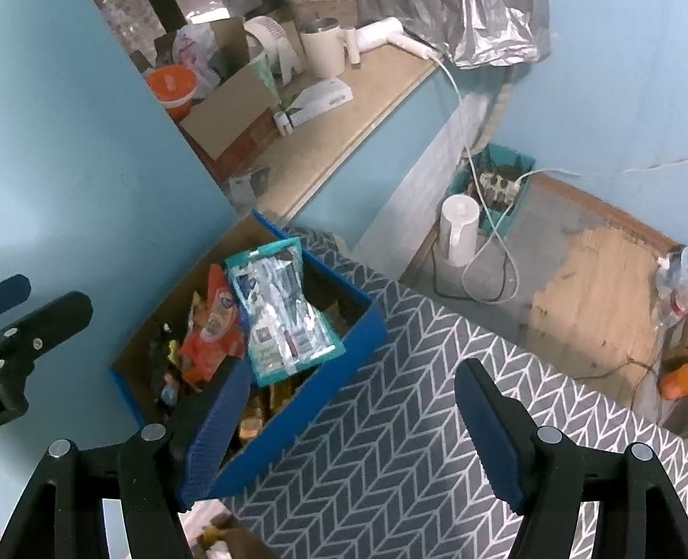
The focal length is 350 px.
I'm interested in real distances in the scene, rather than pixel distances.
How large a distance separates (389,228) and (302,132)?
425 mm

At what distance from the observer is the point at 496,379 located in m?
0.389

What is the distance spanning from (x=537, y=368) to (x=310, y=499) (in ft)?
1.071

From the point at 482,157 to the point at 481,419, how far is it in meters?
1.370

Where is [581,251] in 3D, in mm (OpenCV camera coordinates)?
(924, -108, 1131)

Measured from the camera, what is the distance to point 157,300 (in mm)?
454

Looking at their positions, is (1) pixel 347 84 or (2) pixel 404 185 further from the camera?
(2) pixel 404 185

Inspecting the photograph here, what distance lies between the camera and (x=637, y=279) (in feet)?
3.321

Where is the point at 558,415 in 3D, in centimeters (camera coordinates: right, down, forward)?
(26.2, 16.8, 34.5)

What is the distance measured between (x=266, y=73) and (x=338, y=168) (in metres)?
0.274

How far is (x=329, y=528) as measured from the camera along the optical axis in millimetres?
347

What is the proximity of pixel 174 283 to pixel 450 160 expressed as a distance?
101.7cm

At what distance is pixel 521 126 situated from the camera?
113.5 centimetres

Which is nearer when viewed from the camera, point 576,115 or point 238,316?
point 238,316

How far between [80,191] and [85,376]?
264 millimetres

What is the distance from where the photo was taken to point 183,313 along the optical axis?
0.458 meters

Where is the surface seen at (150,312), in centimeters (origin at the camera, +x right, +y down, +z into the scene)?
(-28.0, 4.7, 45.0)

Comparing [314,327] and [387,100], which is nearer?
[314,327]

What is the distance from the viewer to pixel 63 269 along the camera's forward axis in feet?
1.031

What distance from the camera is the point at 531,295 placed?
1116mm

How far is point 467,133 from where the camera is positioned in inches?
46.54

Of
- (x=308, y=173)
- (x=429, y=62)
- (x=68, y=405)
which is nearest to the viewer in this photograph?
(x=68, y=405)

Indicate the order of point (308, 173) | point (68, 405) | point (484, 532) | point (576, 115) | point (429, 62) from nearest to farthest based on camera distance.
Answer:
point (484, 532) → point (68, 405) → point (308, 173) → point (429, 62) → point (576, 115)
